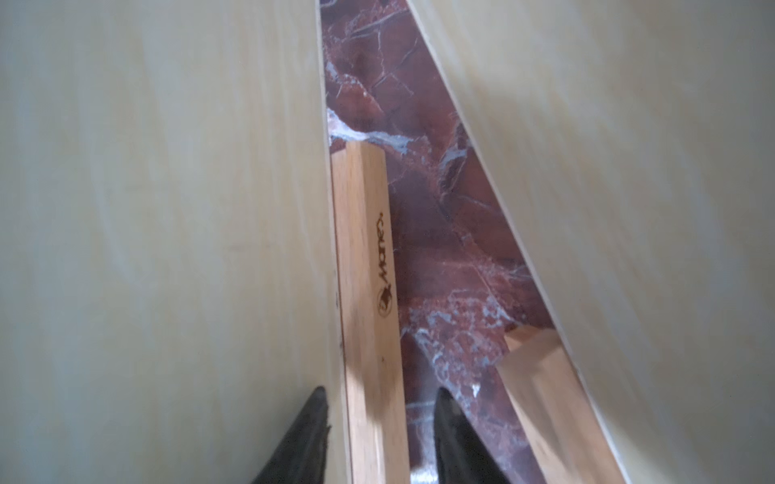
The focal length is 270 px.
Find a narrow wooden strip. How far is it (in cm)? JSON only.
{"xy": [361, 209], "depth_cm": 10.2}
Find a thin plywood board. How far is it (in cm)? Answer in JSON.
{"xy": [587, 170], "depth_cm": 6.8}
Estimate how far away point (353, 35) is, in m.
0.16
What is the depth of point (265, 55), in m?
0.09
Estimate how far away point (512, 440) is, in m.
0.15
